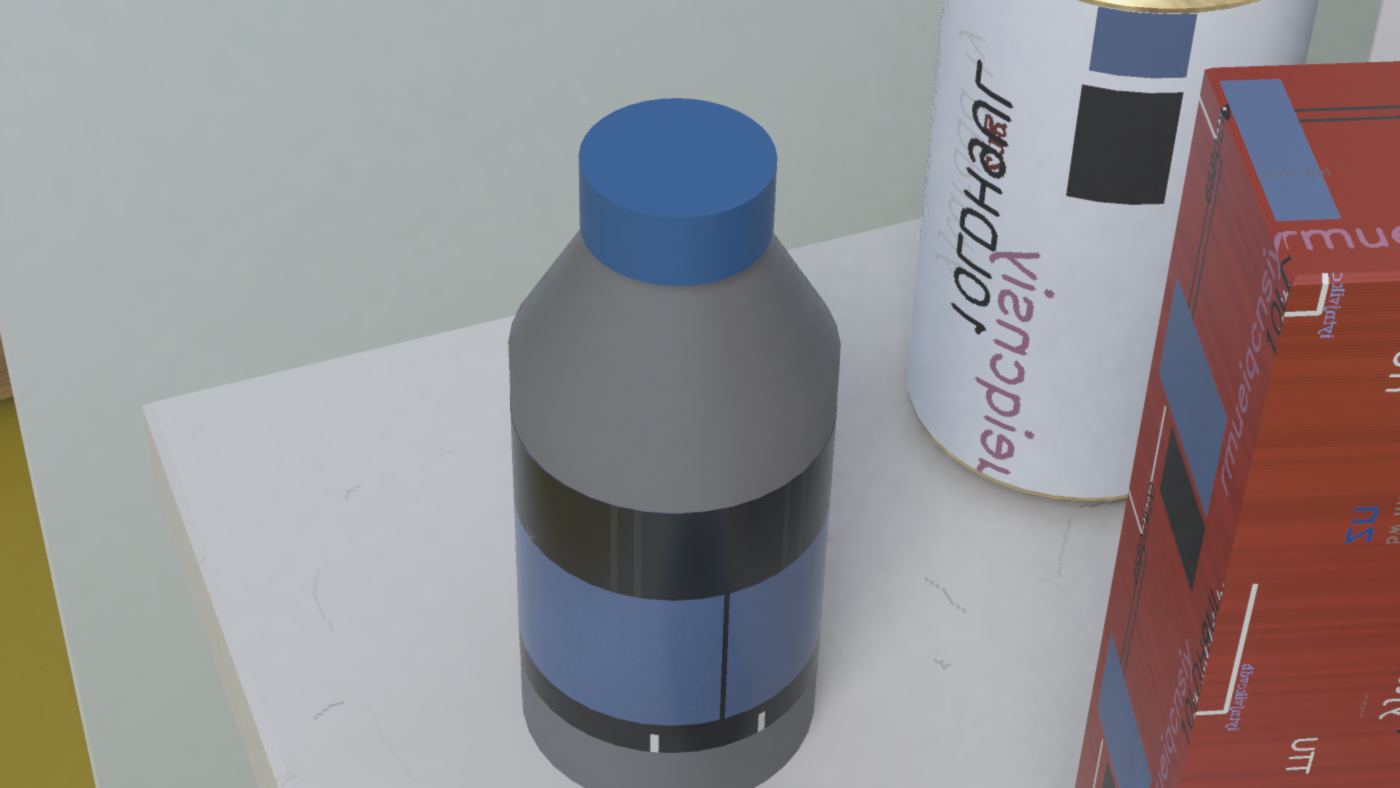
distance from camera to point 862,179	89.5 centimeters
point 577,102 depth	82.6 centimeters
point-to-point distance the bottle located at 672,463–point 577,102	44.1 centimeters
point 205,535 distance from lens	50.2 centimeters
